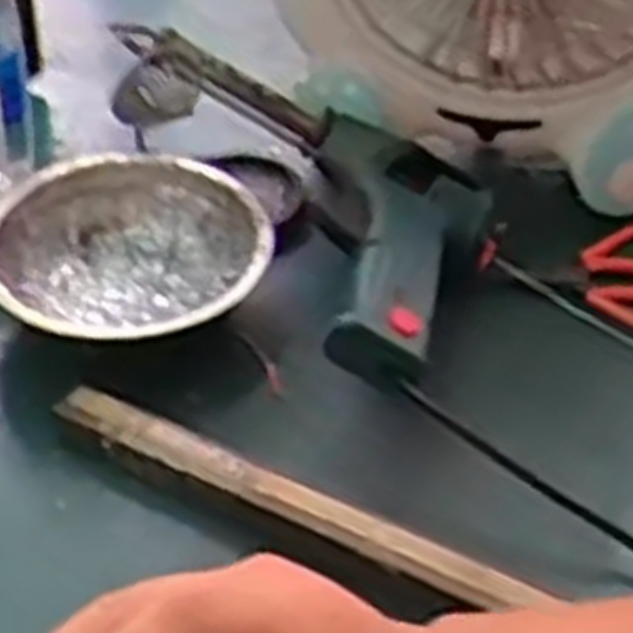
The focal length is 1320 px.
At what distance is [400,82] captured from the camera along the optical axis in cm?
64.2

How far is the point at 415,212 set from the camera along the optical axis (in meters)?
0.582

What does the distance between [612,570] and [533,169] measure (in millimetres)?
242

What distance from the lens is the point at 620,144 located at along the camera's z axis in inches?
24.19

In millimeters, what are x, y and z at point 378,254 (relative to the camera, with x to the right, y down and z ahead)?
(26, -26, 554)

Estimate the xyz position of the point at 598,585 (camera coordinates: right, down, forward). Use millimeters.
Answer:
(102, 98, 505)

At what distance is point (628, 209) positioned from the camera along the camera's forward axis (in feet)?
2.109

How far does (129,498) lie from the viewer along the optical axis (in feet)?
1.704

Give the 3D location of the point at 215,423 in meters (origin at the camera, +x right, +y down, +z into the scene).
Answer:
(-0.043, 0.045, 0.562)

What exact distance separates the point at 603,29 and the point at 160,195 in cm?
21.9

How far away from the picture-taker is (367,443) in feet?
1.748

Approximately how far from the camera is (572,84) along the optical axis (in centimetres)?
64.1

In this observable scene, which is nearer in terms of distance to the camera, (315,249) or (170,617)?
(170,617)

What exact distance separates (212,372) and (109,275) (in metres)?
0.078

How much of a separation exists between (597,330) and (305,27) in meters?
0.201

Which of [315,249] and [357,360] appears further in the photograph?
[315,249]

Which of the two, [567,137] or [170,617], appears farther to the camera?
[567,137]

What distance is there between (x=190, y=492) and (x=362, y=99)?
22.9 centimetres

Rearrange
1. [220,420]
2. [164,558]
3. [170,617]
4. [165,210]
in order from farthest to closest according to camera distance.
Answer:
[165,210]
[220,420]
[164,558]
[170,617]

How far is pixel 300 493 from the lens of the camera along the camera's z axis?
499 mm

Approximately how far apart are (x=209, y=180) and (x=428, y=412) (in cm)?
16.8

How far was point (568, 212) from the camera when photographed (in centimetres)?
69.0

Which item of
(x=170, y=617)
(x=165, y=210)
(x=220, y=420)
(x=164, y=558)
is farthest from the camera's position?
(x=165, y=210)
